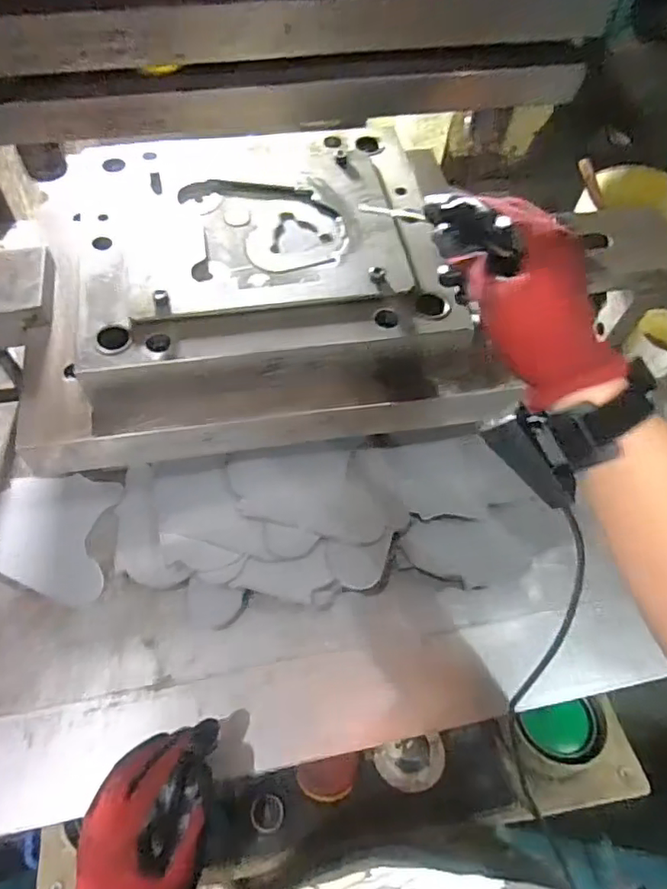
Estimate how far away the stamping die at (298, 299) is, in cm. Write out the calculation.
Edge pixels: (19, 446), (516, 385)
Real size ≈ 47.4 cm
Apparent size = √((516 - 19)² + (446 - 385)²) = 501 px
Focal length ≈ 580 px
Depth = focal length × real size / apparent size = 580 × 47.4 / 501 = 54.9 cm
